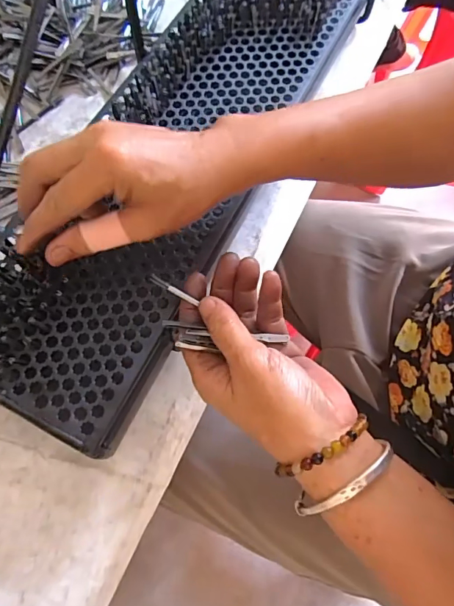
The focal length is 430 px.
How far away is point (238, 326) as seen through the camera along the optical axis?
26.1 cm

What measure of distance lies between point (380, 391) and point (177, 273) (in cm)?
22.3

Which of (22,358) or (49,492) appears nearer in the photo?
(22,358)

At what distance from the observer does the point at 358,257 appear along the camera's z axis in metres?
0.43

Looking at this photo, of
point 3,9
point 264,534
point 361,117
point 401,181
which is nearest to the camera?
point 361,117

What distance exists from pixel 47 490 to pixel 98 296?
14.8cm

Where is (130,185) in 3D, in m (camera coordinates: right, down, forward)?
(-0.054, -0.066, 0.236)

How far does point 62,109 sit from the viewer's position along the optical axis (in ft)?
1.41

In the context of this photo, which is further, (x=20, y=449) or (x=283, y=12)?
(x=283, y=12)

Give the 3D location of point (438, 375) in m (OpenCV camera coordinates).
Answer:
(0.159, 0.054, 0.333)

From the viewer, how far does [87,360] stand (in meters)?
0.29

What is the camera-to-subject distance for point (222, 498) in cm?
39.4

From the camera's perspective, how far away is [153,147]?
0.792ft

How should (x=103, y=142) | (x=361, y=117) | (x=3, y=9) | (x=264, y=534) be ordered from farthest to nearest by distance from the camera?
(x=3, y=9) → (x=264, y=534) → (x=361, y=117) → (x=103, y=142)

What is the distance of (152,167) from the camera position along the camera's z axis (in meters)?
0.24

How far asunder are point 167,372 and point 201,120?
0.683 ft

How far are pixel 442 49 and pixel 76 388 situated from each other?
0.89 metres

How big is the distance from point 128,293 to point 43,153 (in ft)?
0.35

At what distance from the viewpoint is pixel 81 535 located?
0.31m

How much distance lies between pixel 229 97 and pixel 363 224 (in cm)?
18.6

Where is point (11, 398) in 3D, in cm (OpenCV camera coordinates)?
(-13.9, 6.1, 28.1)

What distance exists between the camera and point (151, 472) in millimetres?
328

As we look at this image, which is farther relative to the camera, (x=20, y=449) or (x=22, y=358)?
(x=20, y=449)
